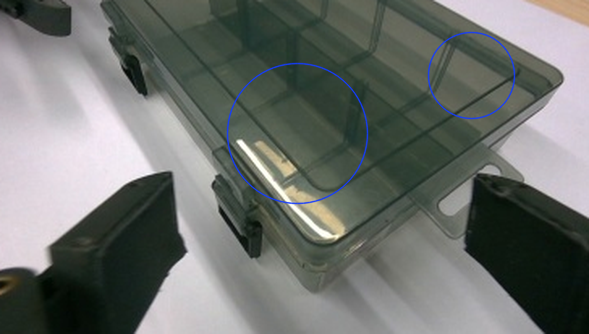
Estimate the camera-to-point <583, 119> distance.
About 19.4 cm
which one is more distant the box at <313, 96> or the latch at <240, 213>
The box
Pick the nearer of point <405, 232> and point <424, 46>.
Point <405, 232>
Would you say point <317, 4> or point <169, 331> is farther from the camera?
Point <317, 4>
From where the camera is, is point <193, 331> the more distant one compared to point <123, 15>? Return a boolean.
False
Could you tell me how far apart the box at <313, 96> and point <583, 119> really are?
About 15.0 cm
